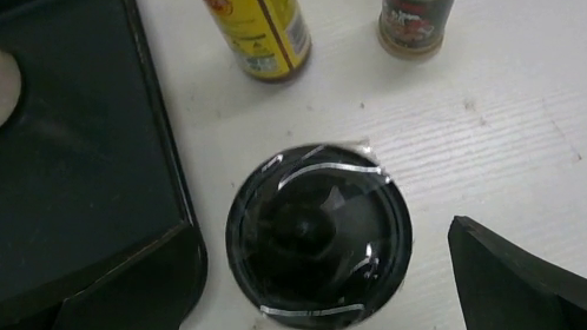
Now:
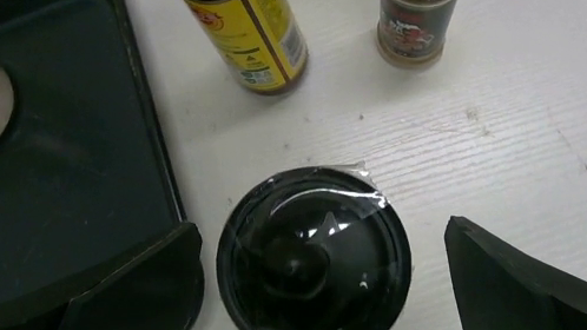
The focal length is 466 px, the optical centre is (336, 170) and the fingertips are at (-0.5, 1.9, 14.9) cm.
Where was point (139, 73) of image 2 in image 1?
[146, 60]
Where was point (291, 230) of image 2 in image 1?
[299, 201]
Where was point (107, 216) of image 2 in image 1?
[113, 200]
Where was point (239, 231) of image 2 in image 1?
[248, 204]
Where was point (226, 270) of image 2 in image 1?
[236, 242]
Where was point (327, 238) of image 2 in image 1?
[333, 211]
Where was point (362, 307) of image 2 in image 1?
[365, 276]
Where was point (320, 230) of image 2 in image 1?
[326, 204]
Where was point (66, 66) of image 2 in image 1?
[73, 53]
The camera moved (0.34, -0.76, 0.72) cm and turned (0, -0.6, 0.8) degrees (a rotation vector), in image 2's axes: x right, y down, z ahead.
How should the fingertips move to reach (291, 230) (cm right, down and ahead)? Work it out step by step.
Match in image 1: (299, 201)
Lens distortion: small
With the camera's turn undone = (299, 201) rotated by (0, 0.6, -0.8) degrees = (304, 201)
Parallax in y = 201 - 230 = -29 px
Pixels from centre = 201 - 170 = 31 px
Depth = (focal length · move down - pixels from centre · move ahead) / parallax = (466 · (-0.76) - 31 · 0.72) / (-29) = (-354.16 - 22.32) / (-29) = -376.48 / (-29) = 13.0 cm
Right of the camera = (x - centre x) · depth / focal length = (291 - 336) · 13.0 / 466 = -1.3 cm
Down from the camera = (y - centre y) · depth / focal length = (230 - 170) · 13.0 / 466 = 1.7 cm
From the fingertips = (right, down, depth) - fingertips = (-1.3, 1.7, 13.0) - (-0.5, 1.9, 14.9) = (-0.8, -0.2, -1.9) cm
Between the fingers? maybe
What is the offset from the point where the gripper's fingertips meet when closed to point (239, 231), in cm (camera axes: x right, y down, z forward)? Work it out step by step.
Match in image 1: (248, 204)
Lens distortion: small
With the camera's turn undone = (248, 204) rotated by (0, 0.6, -0.8) degrees = (254, 205)
Parallax in y = 205 - 231 = -26 px
Pixels from centre = 205 - 170 = 35 px
Depth = (focal length · move down - pixels from centre · move ahead) / parallax = (466 · (-0.76) - 35 · 0.72) / (-26) = (-354.16 - 25.2) / (-26) = -379.36 / (-26) = 14.6 cm
Right of the camera = (x - centre x) · depth / focal length = (239 - 336) · 14.6 / 466 = -3.0 cm
Down from the camera = (y - centre y) · depth / focal length = (231 - 170) · 14.6 / 466 = 1.9 cm
From the fingertips = (right, down, depth) - fingertips = (-3.0, 1.9, 14.6) - (-0.5, 1.9, 14.9) = (-2.5, 0.0, -0.3) cm
Between the fingers? maybe
